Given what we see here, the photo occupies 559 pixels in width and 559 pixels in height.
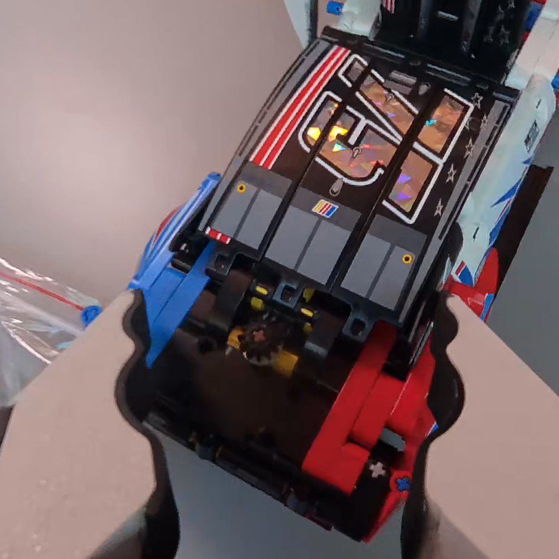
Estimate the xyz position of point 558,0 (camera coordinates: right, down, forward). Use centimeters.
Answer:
(11.7, -11.4, 21.0)

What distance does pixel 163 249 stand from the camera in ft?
0.54

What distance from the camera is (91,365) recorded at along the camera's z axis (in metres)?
0.10

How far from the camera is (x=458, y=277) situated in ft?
0.52

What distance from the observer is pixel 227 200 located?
0.16 metres

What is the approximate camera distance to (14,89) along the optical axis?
0.28 metres

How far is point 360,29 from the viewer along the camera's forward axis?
21.2cm

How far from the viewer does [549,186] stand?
0.742ft

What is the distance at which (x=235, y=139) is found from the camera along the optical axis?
0.25m

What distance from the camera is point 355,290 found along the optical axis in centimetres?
14.0
